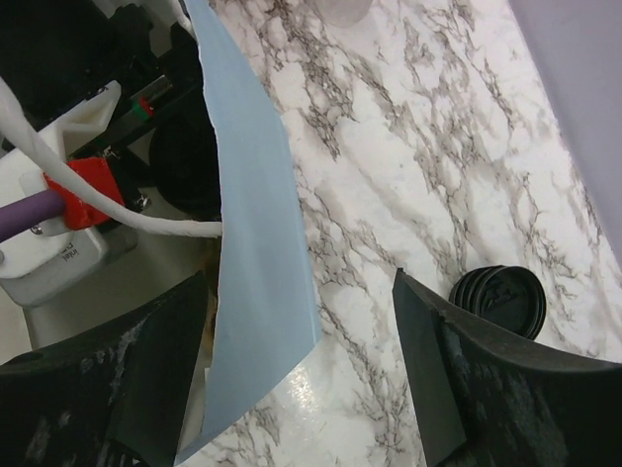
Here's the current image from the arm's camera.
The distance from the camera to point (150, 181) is 0.281 meters.
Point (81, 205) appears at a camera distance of 0.114 meters.
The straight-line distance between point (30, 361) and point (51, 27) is 0.138 meters.
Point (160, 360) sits 0.106 meters from the camera.
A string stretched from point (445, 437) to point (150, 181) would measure 0.255 meters.
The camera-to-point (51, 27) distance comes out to 0.150 meters.
